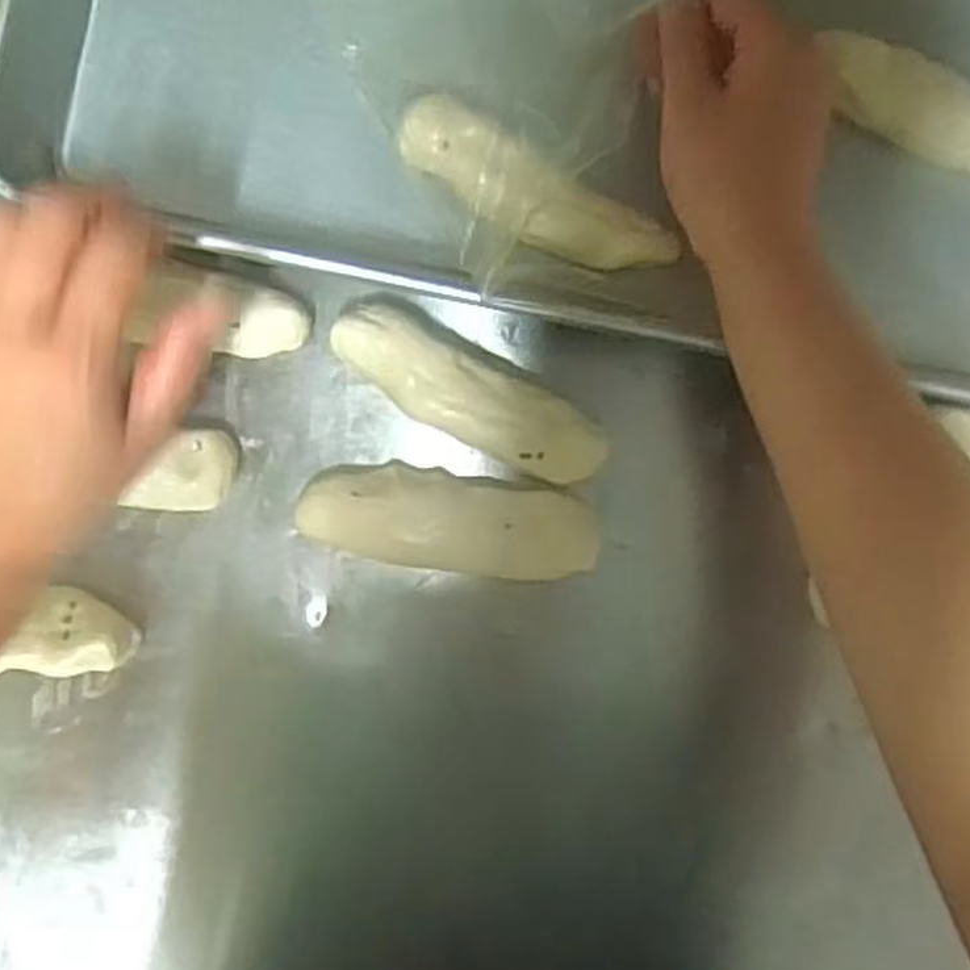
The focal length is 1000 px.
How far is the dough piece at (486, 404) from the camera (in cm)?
43.0
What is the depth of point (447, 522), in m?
0.407
